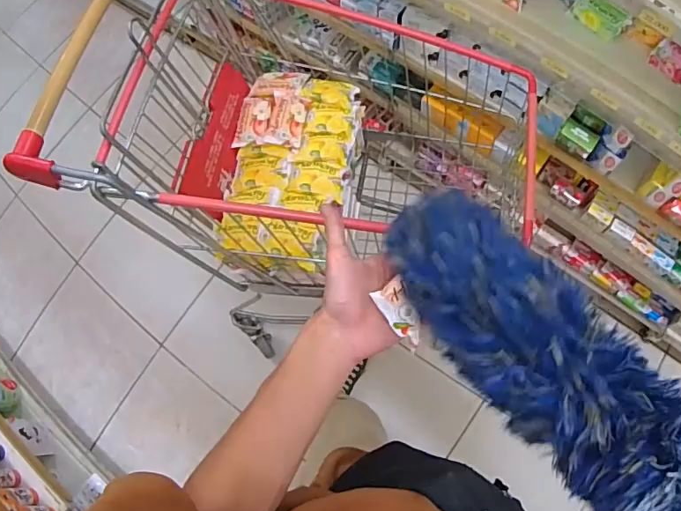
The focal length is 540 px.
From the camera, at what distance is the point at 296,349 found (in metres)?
0.446

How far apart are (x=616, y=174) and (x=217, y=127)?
0.709 meters

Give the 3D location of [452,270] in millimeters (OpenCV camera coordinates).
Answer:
(87, 12, 419)

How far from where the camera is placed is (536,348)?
393 mm

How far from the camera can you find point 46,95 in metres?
0.575

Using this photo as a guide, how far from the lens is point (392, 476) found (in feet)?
1.547

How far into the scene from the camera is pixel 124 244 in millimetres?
1379

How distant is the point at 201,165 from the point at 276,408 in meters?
0.477

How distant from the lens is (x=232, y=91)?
850 mm

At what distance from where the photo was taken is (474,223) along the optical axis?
1.438 ft

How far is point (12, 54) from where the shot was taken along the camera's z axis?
1557 millimetres

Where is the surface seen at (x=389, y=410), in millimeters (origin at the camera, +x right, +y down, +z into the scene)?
(108, 368, 1252)

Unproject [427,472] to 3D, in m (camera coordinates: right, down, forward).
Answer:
(0.073, 0.195, 0.456)

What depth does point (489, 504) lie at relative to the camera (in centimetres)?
44.1
